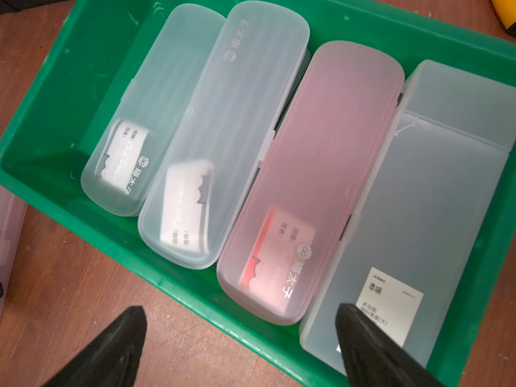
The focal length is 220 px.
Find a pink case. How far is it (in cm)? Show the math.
Position in the image: (310, 183)
Endpoints: (249, 311), (370, 47)
Apparent span = sqrt((370 - 249)^2 + (311 - 47)^2) = 290 px
Actual span ≈ 21.8 cm
Depth = focal length * actual span / apparent span = 220 * 21.8 / 290 = 16.5 cm
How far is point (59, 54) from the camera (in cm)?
20.3
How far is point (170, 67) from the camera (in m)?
0.232
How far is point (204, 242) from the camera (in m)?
0.173
